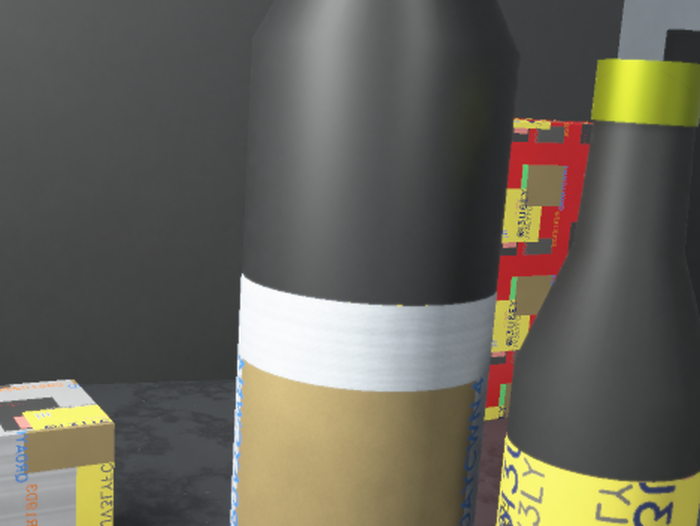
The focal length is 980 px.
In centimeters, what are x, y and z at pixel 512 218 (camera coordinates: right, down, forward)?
(10.9, -2.9, 65.8)

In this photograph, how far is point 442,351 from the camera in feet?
1.002

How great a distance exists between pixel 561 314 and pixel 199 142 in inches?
31.80

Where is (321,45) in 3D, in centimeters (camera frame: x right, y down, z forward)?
(-0.8, -6.3, 28.8)

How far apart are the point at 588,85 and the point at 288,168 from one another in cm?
96.6

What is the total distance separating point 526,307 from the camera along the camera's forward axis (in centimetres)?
67.8

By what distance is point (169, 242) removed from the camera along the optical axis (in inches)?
41.67

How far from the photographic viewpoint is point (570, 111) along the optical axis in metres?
1.195

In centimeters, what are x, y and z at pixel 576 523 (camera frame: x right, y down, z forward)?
(6.5, 7.5, 28.1)

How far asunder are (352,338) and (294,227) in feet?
0.125

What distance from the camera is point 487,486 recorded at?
1.847ft

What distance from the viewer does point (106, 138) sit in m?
1.016

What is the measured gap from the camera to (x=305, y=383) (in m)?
0.304

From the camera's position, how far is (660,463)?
27.6 cm

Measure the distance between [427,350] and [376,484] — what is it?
0.046 m

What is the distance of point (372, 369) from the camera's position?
0.982ft
